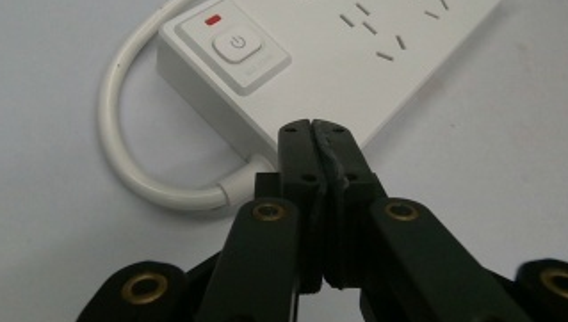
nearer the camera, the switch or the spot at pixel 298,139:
the spot at pixel 298,139
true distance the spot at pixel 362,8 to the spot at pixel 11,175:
16 cm
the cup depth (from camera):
cup not visible
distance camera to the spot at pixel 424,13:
19 cm
